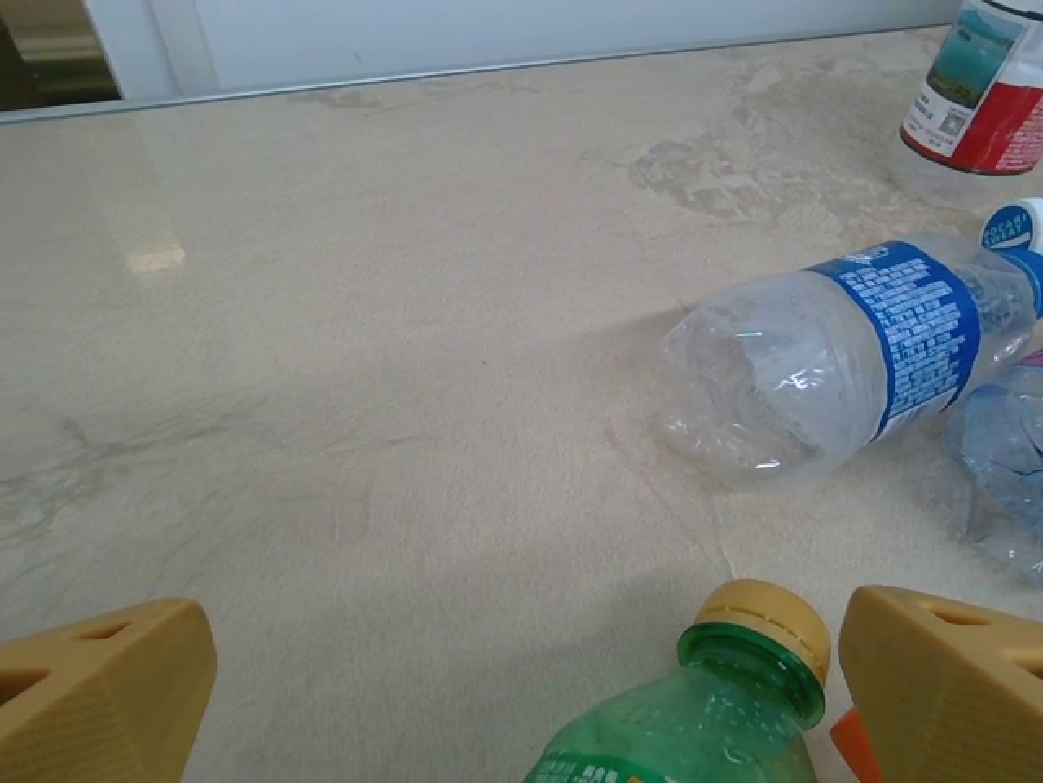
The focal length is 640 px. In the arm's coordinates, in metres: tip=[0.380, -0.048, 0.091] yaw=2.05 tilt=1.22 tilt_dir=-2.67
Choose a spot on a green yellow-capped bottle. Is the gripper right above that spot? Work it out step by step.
Green yellow-capped bottle: pixel (717, 710)
Spot straight below the gripper: (507, 755)
Gap right in the picture ≈ 0.039 m
Gap up in the picture ≈ -0.001 m
Picture right, in the arm's axes = (cos(yaw), sin(yaw)) = (cos(2.05), sin(2.05)) = (-0.461, 0.887)
Picture up, in the arm's axes = (-sin(yaw), cos(yaw)) = (-0.887, -0.461)
Move = gap right × picture right + gap up × picture up = 0.039 × (-0.461, 0.887) + (-0.001) × (-0.887, -0.461) = (-0.017, 0.035) m
Goal = tip + move = (0.380, -0.048) + (-0.017, 0.035) = (0.363, -0.013) m
Length of the move = √((-0.017)² + 0.035²) = 0.039 m
Lined up (within 0.02 m)? 0.039 ≥ 0.02, so no
